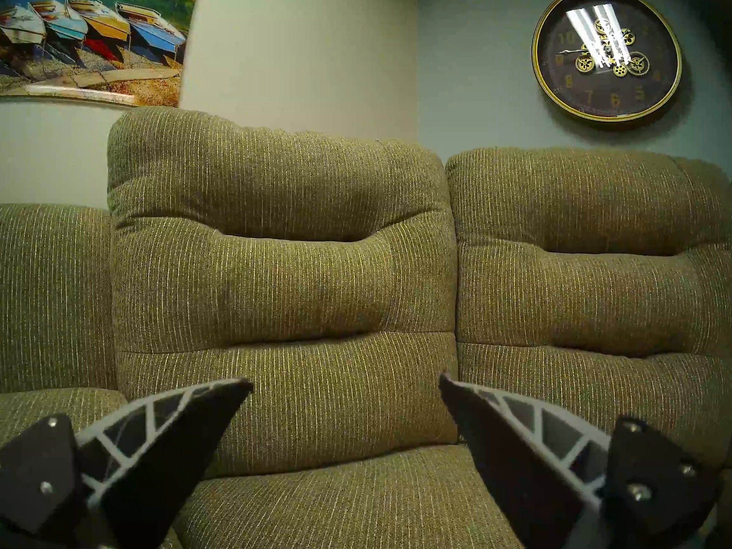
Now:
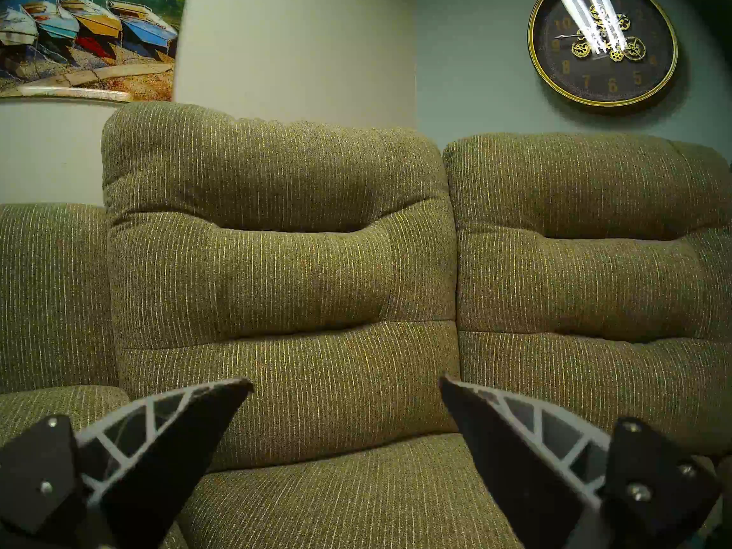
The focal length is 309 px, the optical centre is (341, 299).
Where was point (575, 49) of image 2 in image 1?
[579, 63]
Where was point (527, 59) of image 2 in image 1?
[530, 73]
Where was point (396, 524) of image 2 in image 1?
[392, 535]
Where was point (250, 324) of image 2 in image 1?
[250, 331]
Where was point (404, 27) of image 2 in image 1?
[409, 39]
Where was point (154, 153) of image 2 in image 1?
[160, 158]
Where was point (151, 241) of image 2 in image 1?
[154, 246]
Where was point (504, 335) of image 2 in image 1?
[502, 347]
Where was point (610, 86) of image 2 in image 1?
[612, 101]
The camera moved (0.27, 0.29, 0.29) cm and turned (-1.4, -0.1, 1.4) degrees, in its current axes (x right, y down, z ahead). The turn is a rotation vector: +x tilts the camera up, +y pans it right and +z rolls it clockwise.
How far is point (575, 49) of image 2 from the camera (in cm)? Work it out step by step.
In image 1: (579, 63)
Lens distortion: too large to triangulate
Estimated depth ≈ 84.6 cm
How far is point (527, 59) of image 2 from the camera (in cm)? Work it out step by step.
In image 1: (530, 73)
Lens distortion: too large to triangulate
Estimated depth ≈ 103.2 cm
